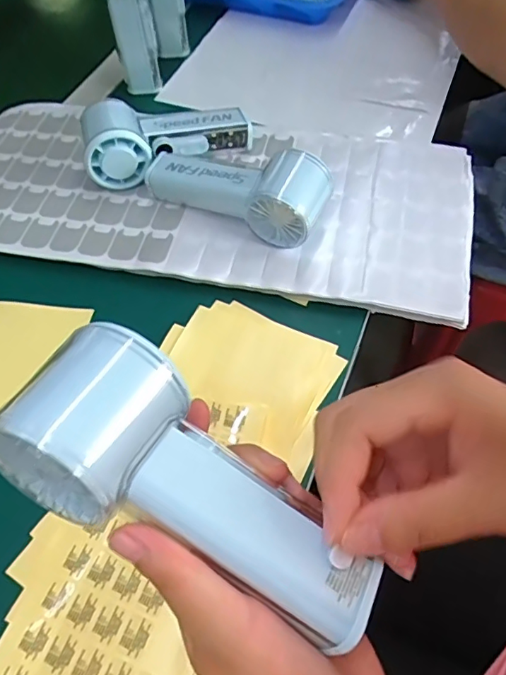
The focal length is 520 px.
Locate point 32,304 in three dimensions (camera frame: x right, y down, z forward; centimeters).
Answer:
(-18.0, -2.7, 42.2)

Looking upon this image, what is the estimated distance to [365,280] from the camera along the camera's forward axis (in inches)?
15.99

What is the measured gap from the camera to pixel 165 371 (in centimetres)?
19.9

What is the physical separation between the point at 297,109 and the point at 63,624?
0.574 metres

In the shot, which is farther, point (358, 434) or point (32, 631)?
point (32, 631)

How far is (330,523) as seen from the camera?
0.190 m

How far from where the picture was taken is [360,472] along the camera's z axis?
0.631 feet

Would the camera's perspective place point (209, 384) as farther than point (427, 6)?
No

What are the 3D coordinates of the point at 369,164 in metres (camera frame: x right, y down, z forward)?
(0.108, -0.160, 0.480)

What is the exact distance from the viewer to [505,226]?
0.685 m

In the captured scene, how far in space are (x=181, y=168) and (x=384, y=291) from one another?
199mm

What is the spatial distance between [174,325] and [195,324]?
1.6cm

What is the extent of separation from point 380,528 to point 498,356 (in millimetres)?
1140

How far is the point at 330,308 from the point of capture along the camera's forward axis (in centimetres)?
41.1

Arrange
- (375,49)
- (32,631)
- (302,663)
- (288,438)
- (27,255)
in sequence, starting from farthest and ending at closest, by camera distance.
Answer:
(375,49), (27,255), (288,438), (32,631), (302,663)

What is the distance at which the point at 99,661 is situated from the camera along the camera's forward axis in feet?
0.900

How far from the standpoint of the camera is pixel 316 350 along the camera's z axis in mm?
388

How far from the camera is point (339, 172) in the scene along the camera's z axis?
0.480m

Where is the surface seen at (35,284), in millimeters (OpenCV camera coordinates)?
(-183, -45, 436)

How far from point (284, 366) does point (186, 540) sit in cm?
20.9

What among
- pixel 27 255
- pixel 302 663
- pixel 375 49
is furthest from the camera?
pixel 375 49

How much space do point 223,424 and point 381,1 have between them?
656 mm

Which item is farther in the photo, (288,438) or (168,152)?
(168,152)
